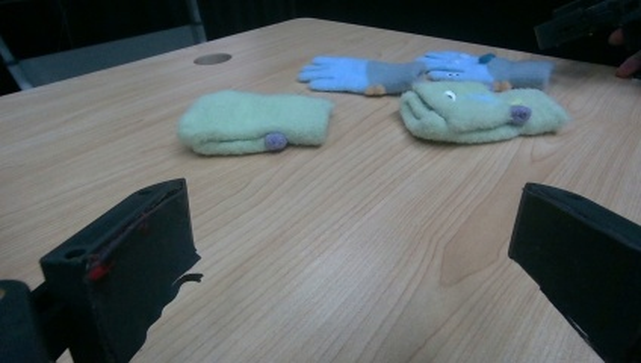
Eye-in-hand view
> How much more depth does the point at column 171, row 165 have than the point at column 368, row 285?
By about 8.6 centimetres.
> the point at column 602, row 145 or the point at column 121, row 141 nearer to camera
The point at column 602, row 145 is closer.
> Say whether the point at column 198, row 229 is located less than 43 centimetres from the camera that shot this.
Yes.
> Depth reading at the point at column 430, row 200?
19.3 centimetres, roughly.
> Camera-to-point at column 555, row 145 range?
About 23.3 centimetres.
